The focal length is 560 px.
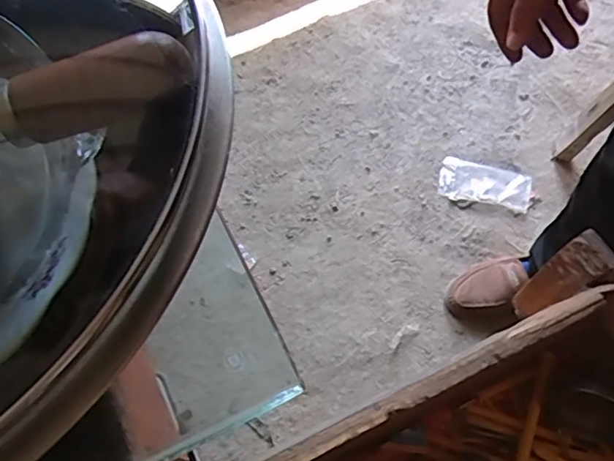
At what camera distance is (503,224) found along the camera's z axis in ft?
3.562

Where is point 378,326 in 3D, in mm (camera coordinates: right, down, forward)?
(128, 172, 1001)

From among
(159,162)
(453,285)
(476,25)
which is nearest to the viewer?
(159,162)

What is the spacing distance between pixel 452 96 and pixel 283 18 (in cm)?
46.5

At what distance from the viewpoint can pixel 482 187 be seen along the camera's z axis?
1.150m

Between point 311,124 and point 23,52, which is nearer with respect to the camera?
point 23,52

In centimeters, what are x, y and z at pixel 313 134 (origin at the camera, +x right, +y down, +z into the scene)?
(1.3, -20.5, 118.9)

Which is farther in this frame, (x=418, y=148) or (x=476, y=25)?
(x=476, y=25)

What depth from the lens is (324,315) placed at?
3.341 feet

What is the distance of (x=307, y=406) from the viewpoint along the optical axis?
3.064 feet

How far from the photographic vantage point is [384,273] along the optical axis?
1.036m

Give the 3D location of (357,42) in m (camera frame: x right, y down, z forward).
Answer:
(0.117, -0.432, 1.287)

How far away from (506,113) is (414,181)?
264 millimetres

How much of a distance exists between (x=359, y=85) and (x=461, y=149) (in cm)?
26.9

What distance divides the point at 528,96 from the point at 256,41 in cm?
62.5

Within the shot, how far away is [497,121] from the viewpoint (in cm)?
119.9

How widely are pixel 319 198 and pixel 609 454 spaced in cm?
81.2

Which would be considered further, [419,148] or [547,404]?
[419,148]

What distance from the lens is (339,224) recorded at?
3.674 feet

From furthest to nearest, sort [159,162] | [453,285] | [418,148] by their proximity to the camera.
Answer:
[418,148], [453,285], [159,162]

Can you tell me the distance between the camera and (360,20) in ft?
4.311

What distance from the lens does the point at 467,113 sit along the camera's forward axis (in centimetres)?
120.3

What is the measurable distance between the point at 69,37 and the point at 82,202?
0.340ft
